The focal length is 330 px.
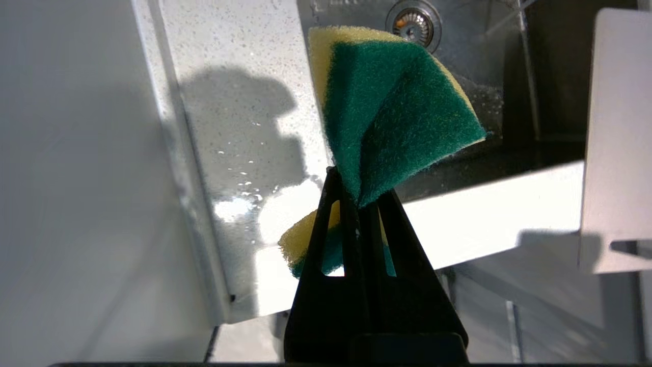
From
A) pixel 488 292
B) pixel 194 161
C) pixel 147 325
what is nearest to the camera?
pixel 147 325

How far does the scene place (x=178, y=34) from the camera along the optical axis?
37.9 centimetres

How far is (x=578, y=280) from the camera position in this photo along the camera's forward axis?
2.374ft

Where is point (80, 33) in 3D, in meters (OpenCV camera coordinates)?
(-0.165, -0.104, 0.219)

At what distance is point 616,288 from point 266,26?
0.795m

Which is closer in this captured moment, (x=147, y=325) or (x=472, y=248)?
(x=147, y=325)

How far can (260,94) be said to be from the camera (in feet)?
1.333

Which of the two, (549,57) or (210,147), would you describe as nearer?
(210,147)

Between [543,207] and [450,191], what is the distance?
0.157m

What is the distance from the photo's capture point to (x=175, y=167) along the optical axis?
0.349 meters

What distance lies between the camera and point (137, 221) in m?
0.249

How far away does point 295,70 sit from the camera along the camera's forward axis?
1.358 ft

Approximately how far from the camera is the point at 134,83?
0.958 feet

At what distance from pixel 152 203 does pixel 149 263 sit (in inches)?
2.16

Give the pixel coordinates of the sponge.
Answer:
[387, 110]

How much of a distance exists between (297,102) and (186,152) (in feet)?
0.476

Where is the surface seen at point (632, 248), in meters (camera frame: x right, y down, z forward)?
(0.485, 0.096, 0.519)

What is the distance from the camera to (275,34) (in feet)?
1.328
